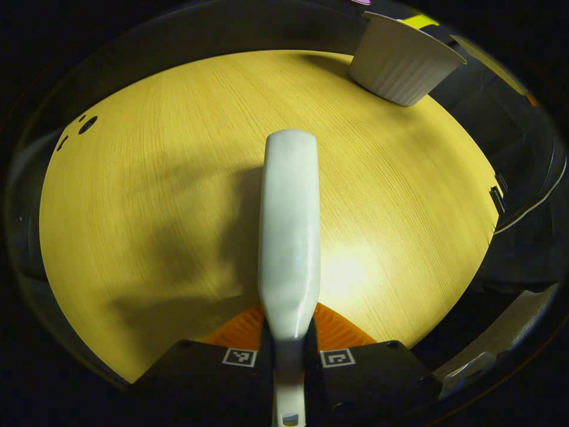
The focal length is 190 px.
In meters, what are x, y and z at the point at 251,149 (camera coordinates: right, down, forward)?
(-0.033, -0.072, 0.177)

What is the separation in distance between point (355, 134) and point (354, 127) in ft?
0.049

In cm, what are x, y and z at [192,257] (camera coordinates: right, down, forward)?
(-7.7, 4.1, 14.2)

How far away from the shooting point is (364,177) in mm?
187

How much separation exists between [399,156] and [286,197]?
19.5 cm

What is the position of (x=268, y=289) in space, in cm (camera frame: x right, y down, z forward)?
(-0.9, 4.5, 9.2)

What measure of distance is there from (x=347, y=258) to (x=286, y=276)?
0.087 m

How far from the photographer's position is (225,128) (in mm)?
181

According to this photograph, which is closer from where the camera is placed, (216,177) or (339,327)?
(339,327)

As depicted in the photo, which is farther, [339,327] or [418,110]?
[418,110]

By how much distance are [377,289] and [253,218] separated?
0.141 meters

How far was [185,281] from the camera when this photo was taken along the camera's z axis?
0.135m

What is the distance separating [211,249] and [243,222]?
0.125 ft

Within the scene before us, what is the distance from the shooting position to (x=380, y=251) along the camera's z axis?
0.166 m

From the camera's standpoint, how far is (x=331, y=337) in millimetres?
80

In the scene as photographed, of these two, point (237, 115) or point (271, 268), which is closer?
point (271, 268)

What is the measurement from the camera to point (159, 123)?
0.570 feet

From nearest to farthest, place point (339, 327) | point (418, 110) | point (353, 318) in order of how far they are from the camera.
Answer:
1. point (339, 327)
2. point (353, 318)
3. point (418, 110)

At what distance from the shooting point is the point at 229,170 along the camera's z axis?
0.551 ft

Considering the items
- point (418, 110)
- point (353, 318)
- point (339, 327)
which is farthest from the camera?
point (418, 110)

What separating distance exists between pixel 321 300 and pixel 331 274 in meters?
0.027

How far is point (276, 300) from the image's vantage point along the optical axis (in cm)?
9.0

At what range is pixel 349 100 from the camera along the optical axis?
8.95 inches
